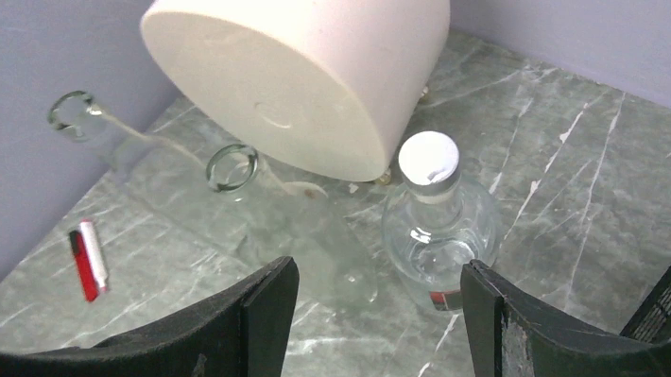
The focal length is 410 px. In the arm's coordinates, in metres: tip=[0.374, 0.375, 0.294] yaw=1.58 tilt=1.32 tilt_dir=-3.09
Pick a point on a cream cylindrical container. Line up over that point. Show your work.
Cream cylindrical container: at (299, 68)
Spot straight below the gripper: (435, 360)
Offset right in the image ≈ -0.074 m
Offset up in the image ≈ 0.174 m
Image right, in the arm's axes = (cos(yaw), sin(yaw)) = (cos(1.58), sin(1.58)) = (-0.009, 1.000)
Image up, in the arm's axes = (-sin(yaw), cos(yaw)) = (-1.000, -0.009)
Move = offset right * image right + offset up * image up = -0.074 * (-0.009, 1.000) + 0.174 * (-1.000, -0.009) = (-0.173, -0.076) m
Goal = tip + move = (0.374, 0.375) + (-0.173, -0.076) = (0.201, 0.299) m
Length of the move = sqrt((-0.173)^2 + (-0.076)^2) = 0.189 m
Lined up before moving (within 0.02 m)? 0.189 >= 0.02, so no
